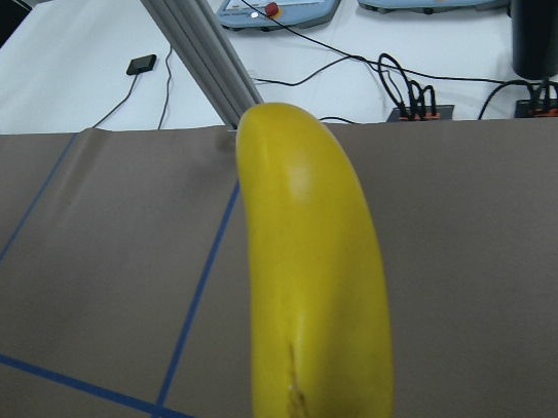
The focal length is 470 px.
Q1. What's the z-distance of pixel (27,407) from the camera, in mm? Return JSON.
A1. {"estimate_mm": 586}

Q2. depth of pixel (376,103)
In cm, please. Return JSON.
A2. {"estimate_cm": 78.5}

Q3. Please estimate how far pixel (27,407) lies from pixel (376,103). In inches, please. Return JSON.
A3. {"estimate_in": 26.1}

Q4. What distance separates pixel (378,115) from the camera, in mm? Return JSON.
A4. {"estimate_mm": 768}

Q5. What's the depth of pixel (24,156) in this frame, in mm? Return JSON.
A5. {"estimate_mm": 906}

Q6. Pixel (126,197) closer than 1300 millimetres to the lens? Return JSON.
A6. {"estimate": true}

